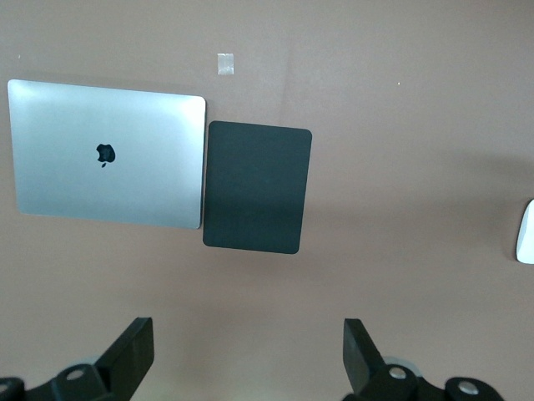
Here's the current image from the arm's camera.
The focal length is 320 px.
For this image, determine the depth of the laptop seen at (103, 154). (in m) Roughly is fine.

0.51 m.

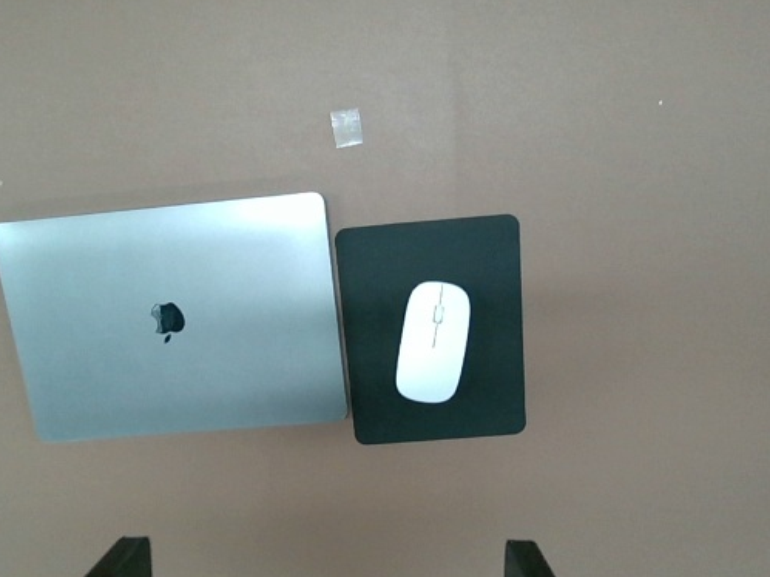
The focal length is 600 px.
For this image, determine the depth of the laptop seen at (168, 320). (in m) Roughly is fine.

0.54 m.

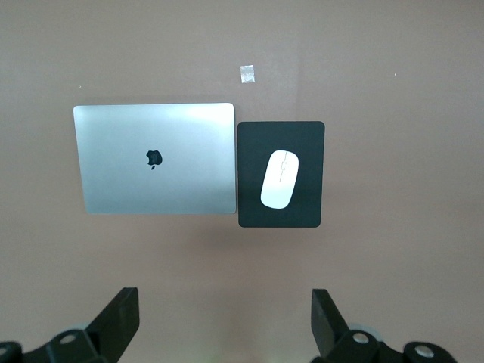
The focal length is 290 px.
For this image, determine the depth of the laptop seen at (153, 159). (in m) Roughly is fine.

0.56 m.

